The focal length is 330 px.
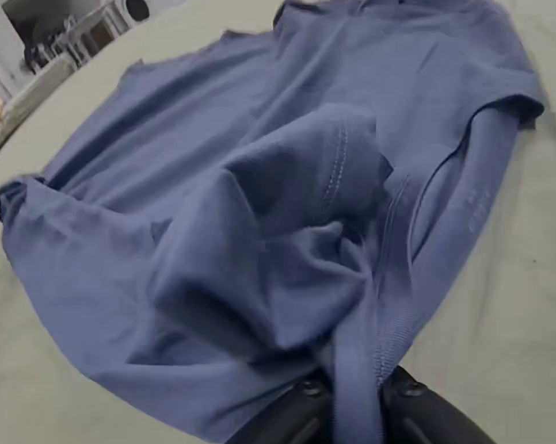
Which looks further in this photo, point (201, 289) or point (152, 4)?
point (152, 4)

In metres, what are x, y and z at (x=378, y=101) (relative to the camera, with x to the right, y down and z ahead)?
(0.063, -0.080, 0.198)

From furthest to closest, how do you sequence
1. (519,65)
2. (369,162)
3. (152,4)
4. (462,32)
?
(152,4) > (462,32) > (519,65) > (369,162)

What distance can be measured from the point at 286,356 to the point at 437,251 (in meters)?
0.072

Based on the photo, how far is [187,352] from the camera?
0.469 ft

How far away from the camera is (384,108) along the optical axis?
0.617 ft

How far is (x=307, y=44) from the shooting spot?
10.78 inches

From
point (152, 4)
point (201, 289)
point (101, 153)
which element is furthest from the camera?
point (152, 4)

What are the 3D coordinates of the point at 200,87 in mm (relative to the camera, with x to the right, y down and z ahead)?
(-91, -147, 343)

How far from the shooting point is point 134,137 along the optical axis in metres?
0.323

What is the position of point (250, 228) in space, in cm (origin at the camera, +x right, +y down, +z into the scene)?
(-1.0, 0.2, 11.6)

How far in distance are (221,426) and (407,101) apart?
0.202m

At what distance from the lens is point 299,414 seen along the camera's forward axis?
0.255ft

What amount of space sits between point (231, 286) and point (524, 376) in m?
0.109

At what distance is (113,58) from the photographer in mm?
853

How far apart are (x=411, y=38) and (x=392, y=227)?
21.0 cm

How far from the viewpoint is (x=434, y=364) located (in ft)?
0.340

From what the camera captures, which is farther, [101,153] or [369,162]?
[101,153]

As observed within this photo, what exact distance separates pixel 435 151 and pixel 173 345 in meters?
0.159

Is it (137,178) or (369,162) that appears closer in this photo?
(369,162)

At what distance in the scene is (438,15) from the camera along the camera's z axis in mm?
251

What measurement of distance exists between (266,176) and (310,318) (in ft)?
0.174

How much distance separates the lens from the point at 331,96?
22.6cm
